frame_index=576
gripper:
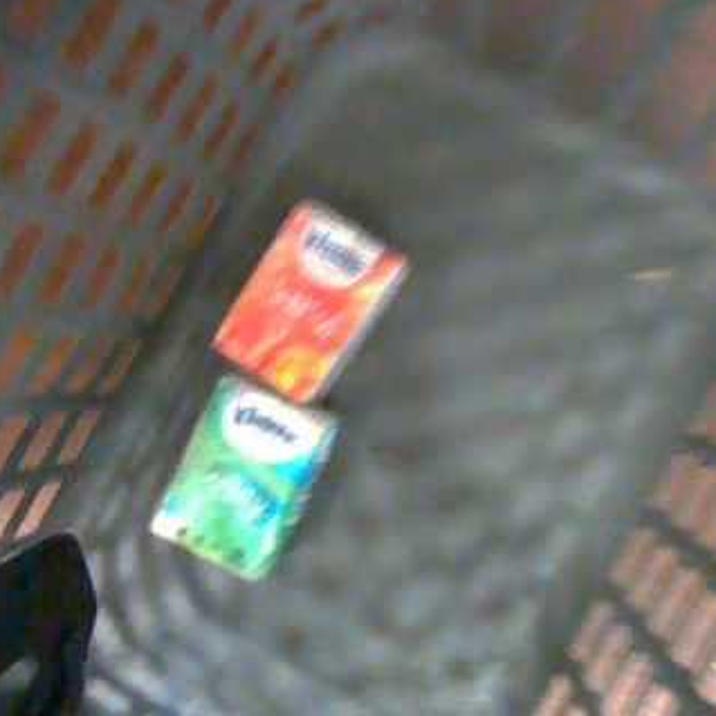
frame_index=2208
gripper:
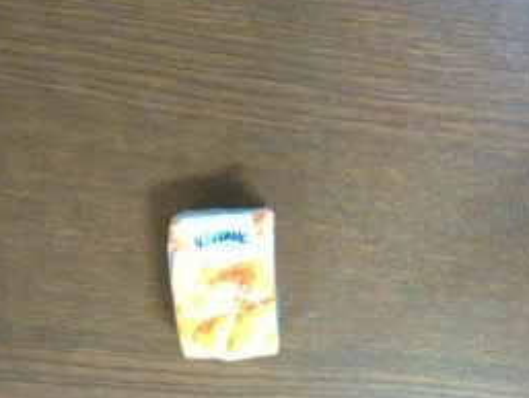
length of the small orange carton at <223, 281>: 3.1 inches.
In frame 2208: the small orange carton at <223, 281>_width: 2.1 inches.
